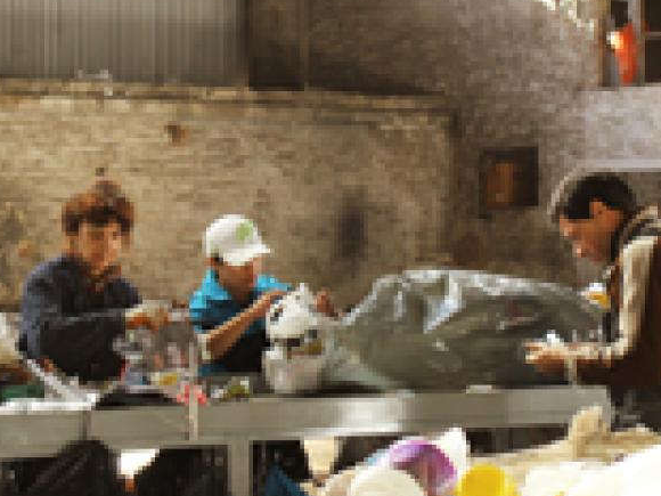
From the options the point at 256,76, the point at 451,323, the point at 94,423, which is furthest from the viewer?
the point at 256,76

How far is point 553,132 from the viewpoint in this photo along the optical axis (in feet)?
44.9

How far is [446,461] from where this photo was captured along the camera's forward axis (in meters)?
2.86

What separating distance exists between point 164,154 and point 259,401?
9887mm

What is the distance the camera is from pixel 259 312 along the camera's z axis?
15.2ft

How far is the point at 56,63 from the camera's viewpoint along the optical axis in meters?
14.3

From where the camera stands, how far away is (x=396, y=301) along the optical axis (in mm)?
4005

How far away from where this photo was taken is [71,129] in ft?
41.6

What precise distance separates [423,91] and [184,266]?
401cm

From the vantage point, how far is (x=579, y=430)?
10.1 feet

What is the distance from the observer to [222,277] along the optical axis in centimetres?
485

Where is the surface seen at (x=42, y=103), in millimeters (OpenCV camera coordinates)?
(-3061, -1542, 12545)

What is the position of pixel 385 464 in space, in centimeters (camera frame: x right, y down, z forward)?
(13, 51, 280)

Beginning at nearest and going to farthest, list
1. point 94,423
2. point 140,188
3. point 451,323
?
point 94,423 → point 451,323 → point 140,188

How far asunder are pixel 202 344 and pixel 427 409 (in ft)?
3.67

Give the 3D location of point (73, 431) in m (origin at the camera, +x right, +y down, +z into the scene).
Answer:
(-0.70, 0.50, 3.25)

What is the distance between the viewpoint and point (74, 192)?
12670 millimetres

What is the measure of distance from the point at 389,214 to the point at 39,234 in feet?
13.6

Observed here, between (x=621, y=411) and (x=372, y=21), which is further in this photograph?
(x=372, y=21)

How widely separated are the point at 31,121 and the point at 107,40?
2.39 metres

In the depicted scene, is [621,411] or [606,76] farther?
[606,76]

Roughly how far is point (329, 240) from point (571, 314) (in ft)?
32.4

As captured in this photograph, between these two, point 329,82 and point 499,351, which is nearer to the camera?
point 499,351
